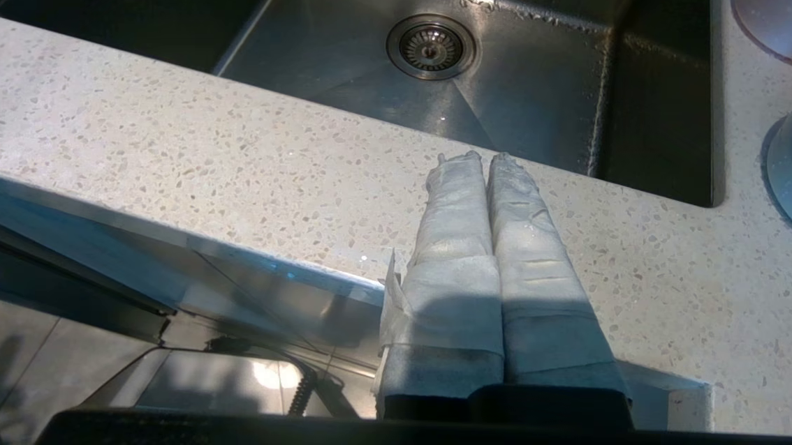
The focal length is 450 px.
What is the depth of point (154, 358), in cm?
76.9
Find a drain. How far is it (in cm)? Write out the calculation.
Location: (429, 39)
Endpoints: (387, 47), (474, 47)
Span in the image = 474 - 387 = 87 px
Physical span: about 11.7 cm
Depth = focal length * physical span / span in the image = 450 * 11.7 / 87 = 60.5 cm
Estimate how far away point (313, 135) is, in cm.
26.7
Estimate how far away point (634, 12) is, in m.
0.569
